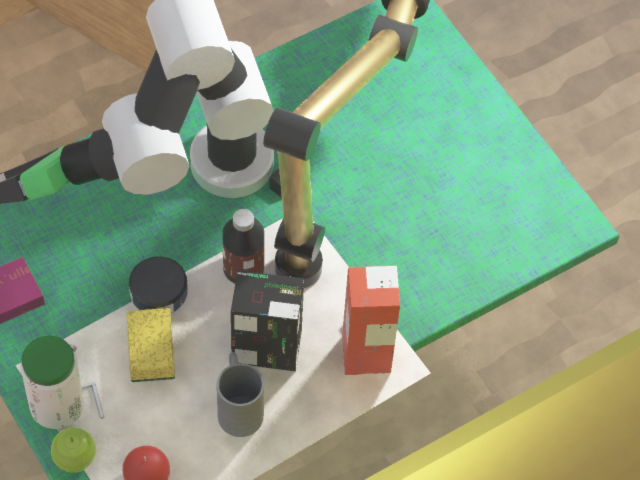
> Of the two, pixel (142, 64) and the mug at (240, 398), which is closest to the camera?
The mug at (240, 398) is in front.
> Of the two, pixel (412, 457) and the bottle at (243, 244), which is closest to the camera?
Pixel (412, 457) is in front.
> Of the two, pixel (460, 86) and the box at (370, 319), which is closest to the camera?
The box at (370, 319) is in front.
> Range to pixel (303, 221)? In m, please.
Somewhere near 2.66m.
